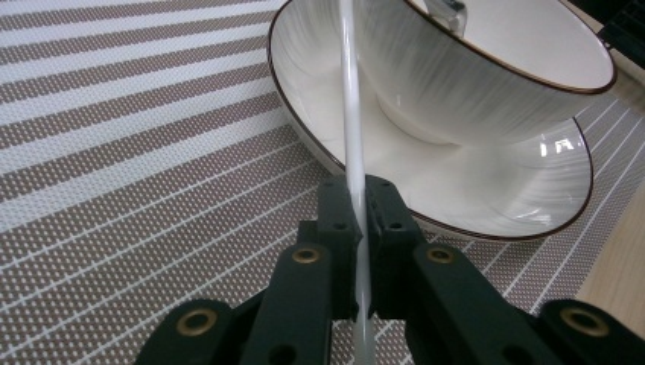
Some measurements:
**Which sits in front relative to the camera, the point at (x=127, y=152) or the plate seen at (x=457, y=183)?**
The point at (x=127, y=152), I think.

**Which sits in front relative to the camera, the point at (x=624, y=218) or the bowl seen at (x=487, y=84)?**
The bowl seen at (x=487, y=84), I think.

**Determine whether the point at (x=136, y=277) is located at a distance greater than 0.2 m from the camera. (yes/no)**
no

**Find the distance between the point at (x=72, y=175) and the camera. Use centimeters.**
Depth: 12.3 cm.

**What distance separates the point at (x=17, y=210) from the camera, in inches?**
It's 4.4 in away.

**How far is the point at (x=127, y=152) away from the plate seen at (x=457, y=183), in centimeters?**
The distance is about 15.4 cm.

